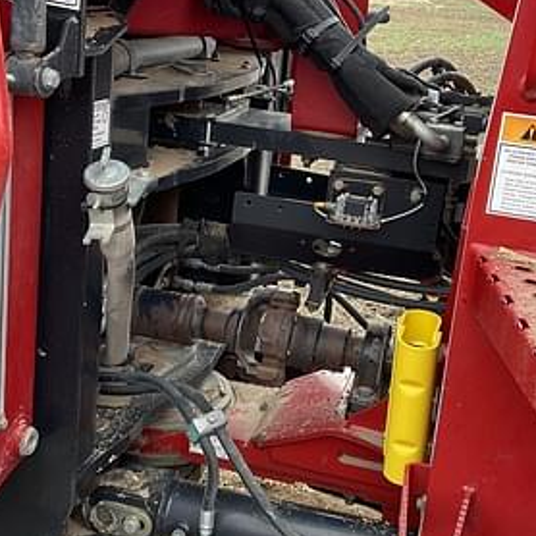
So how far away from us is the hydraulic line @ [247, 477] in this picture, in metres? 2.12 metres
How far from the camera would you say the black rubber hose @ [186, 413] is, in metres? 2.16 metres
Give the 3D distance separating the black rubber hose @ [186, 413] and the hydraulic line @ [247, 477]. Answer in metres. 0.13 metres
